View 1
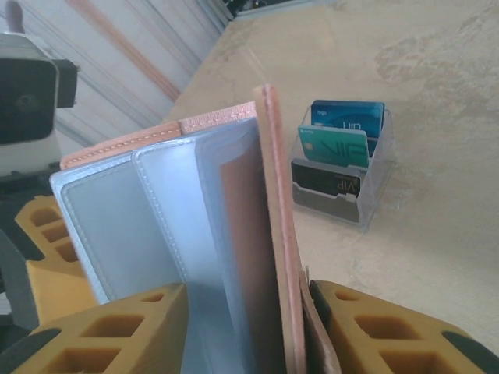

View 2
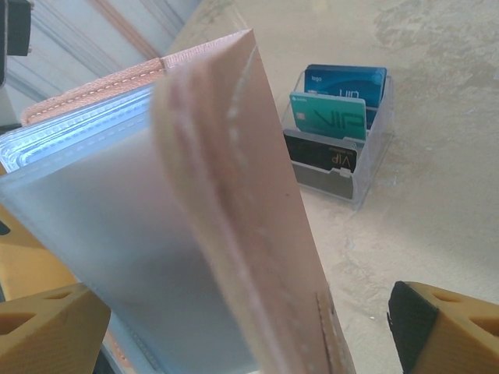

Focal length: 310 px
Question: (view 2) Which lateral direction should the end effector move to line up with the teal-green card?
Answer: Right

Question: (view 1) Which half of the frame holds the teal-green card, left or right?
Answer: Right

